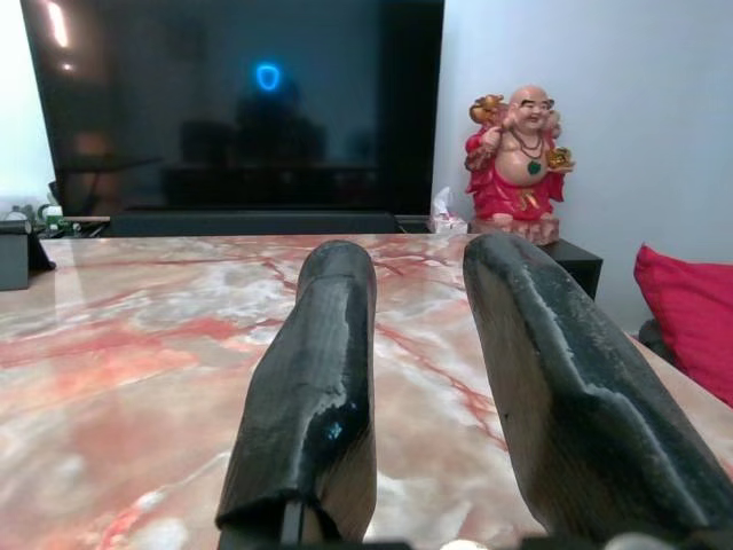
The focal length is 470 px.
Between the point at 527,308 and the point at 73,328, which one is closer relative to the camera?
the point at 527,308

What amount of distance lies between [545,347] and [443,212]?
1.452 meters

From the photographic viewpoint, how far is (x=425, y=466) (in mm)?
286

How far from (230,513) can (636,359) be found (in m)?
0.068

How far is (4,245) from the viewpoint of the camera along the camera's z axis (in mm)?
560

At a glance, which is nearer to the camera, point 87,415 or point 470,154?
point 87,415

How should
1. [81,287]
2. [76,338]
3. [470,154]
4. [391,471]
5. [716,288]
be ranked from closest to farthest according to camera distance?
[391,471] → [76,338] → [81,287] → [716,288] → [470,154]

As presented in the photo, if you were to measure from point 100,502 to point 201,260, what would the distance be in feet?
1.490

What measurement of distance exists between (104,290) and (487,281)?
1.918ft

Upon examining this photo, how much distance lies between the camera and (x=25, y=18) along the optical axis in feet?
3.865

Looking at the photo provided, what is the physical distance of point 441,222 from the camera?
4.818 ft

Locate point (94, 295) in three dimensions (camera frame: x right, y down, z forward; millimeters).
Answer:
(-324, 32, 548)

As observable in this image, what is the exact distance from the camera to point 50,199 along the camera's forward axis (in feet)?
4.797

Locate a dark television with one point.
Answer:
[230, 103]

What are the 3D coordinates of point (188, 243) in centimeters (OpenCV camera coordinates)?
(-29.7, -4.2, 77.4)

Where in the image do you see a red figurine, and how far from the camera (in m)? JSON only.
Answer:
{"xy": [515, 155], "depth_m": 1.371}

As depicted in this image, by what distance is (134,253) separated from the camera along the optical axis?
714 millimetres

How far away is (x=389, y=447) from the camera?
0.302m

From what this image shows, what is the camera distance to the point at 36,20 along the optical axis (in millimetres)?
1178
